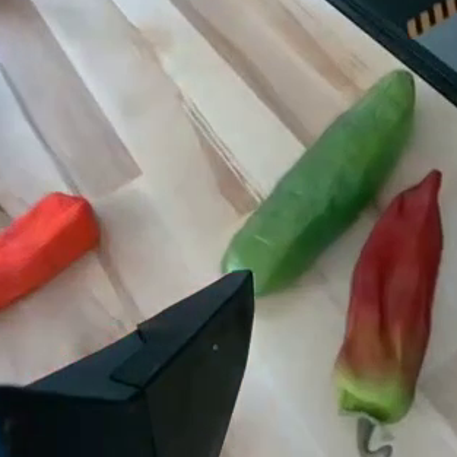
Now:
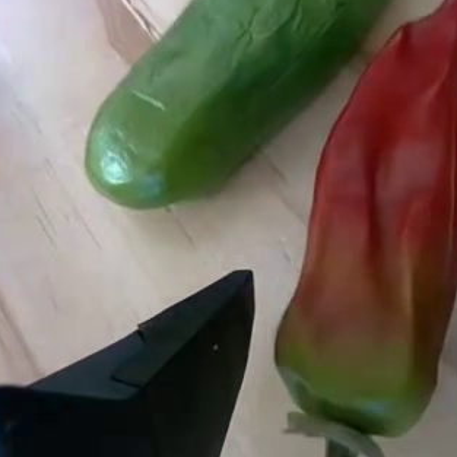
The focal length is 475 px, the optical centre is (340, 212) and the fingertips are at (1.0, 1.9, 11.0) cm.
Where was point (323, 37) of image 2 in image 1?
[353, 200]
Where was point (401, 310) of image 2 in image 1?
[395, 358]
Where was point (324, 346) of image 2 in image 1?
[359, 375]
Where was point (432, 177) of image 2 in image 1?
[413, 288]
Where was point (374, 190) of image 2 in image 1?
[383, 295]
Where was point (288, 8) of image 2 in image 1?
[336, 187]
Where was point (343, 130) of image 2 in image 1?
[365, 259]
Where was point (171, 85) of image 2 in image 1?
[273, 231]
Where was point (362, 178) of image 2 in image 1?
[376, 288]
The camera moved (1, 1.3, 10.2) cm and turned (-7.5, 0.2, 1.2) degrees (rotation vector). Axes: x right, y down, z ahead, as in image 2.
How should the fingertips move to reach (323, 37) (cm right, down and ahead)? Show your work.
Same point in image 1: (353, 200)
Lens distortion: small
Without the rotation = (353, 200) rotated by (7.5, -0.2, -1.2) degrees = (351, 137)
Parallax in y = 137 − 37 = 100 px
Pixels from centre = 137 − 212 = -75 px
Depth = (focal length × move down − pixels from centre × move ahead) ÷ parallax = (475 × 1.3 − (-75) × 10.2) ÷ 100 = (617.5 − (-765)) ÷ 100 = 1382.5 ÷ 100 = 13.8 cm
Right of the camera = (x − centre x) × depth ÷ focal length = (323 − 340) × 13.8 ÷ 475 = -0.5 cm
Down from the camera = (y − centre y) × depth ÷ focal length = (37 − 212) × 13.8 ÷ 475 = -5.1 cm
From the fingertips = (right, down, depth) − fingertips = (-0.5, -5.1, 13.8) − (1.0, 1.9, 11.0) = (-1.5, -7.0, 2.8) cm
Between the fingers? no
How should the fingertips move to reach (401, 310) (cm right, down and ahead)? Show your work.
Same point in image 1: (395, 358)
Lens distortion: small
Without the rotation = (395, 358) rotated by (7.5, -0.2, -1.2) degrees = (394, 291)
Parallax in y = 291 − 310 = -19 px
Pixels from centre = 291 − 212 = 79 px
Depth = (focal length × move down − pixels from centre × move ahead) ÷ parallax = (475 × 1.3 − 79 × 10.2) ÷ (-19) = (617.5 − 805.8) ÷ (-19) = -188.3 ÷ (-19) = 9.9 cm
Right of the camera = (x − centre x) × depth ÷ focal length = (401 − 340) × 9.9 ÷ 475 = 1.3 cm
Down from the camera = (y − centre y) × depth ÷ focal length = (310 − 212) × 9.9 ÷ 475 = 2.0 cm
From the fingertips = (right, down, depth) − fingertips = (1.3, 2.0, 9.9) − (1.0, 1.9, 11.0) = (0.3, 0.1, -1.1) cm
Between the fingers? yes
